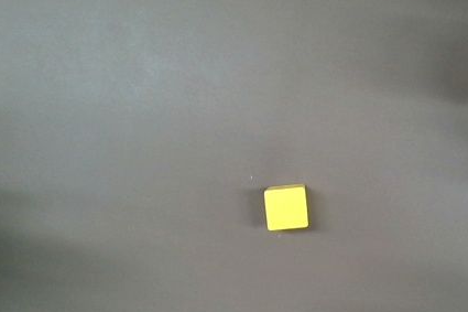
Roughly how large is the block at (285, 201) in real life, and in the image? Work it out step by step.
Physical size ≈ 5.2 cm
Edge pixels: (284, 185), (288, 228)
Apparent size = √((288 − 284)² + (228 − 185)²) = 43 px
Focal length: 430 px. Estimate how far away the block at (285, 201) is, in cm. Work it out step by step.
Depth = focal length × physical size / apparent size = 430 × 5.2 / 43 = 52.0 cm
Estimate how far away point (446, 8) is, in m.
0.534
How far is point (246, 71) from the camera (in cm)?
54.8
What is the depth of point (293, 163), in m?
0.560
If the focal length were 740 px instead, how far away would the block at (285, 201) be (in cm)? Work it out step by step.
Depth = focal length × physical size / apparent size = 740 × 5.2 / 43 = 89.5 cm
